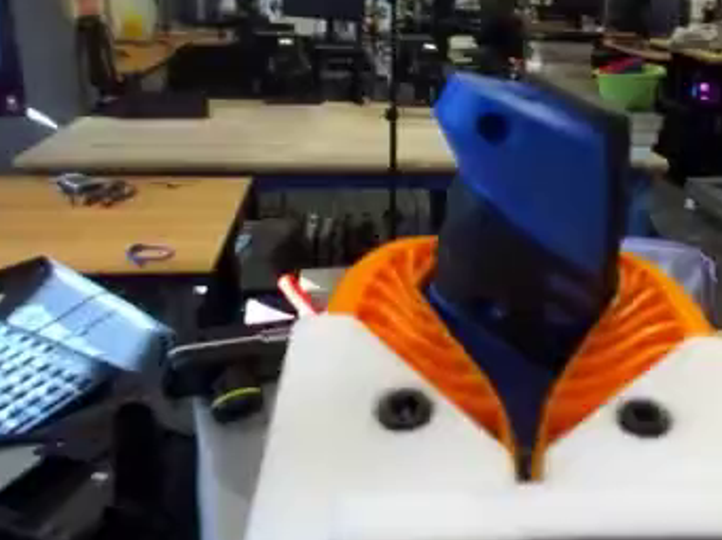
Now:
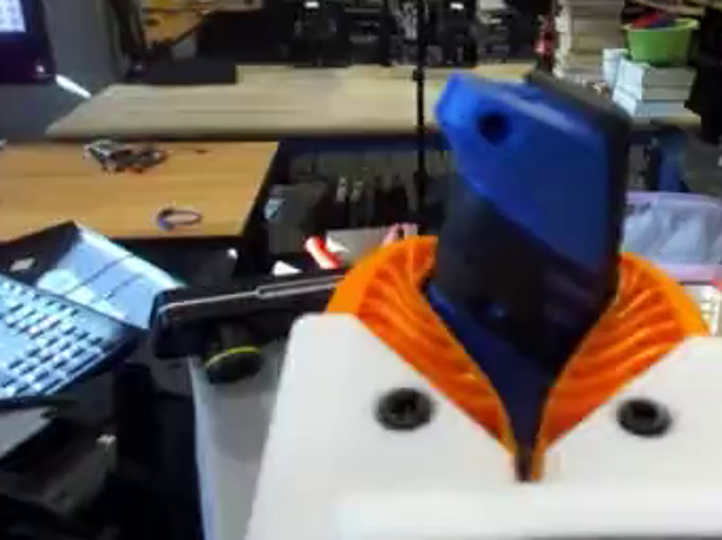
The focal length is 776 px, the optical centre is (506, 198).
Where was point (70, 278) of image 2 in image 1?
[43, 314]
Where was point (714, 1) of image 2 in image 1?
[680, 46]
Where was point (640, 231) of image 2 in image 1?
hidden
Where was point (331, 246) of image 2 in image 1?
[304, 284]
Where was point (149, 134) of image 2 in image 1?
[119, 168]
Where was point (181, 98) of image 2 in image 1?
[151, 132]
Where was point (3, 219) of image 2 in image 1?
out of view
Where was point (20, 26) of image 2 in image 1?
out of view
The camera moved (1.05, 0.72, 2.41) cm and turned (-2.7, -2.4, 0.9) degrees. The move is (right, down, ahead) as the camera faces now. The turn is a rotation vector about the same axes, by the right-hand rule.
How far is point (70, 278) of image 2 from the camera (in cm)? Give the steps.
In image 1: (43, 314)
Lens distortion: small
Without the rotation = (43, 314) rotated by (2.7, 2.4, -0.9) degrees = (90, 281)
Parallax in x = 90 - 70 = 20 px
Pixels from centre = 90 - 506 = -416 px
Depth = (focal length * move right - pixels from centre * move ahead) / parallax = (776 * 1.05 - (-416) * 2.41) / 20 = (814.8 - (-1002.56)) / 20 = 1817.36 / 20 = 90.9 cm
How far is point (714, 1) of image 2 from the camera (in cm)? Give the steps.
In image 1: (680, 46)
Lens distortion: small
Without the rotation = (680, 46) rotated by (2.7, 2.4, -0.9) degrees = (714, 3)
Parallax in y = 3 - 1 = 2 px, too small to triangulate
Estimated depth ≈ 442.8 cm
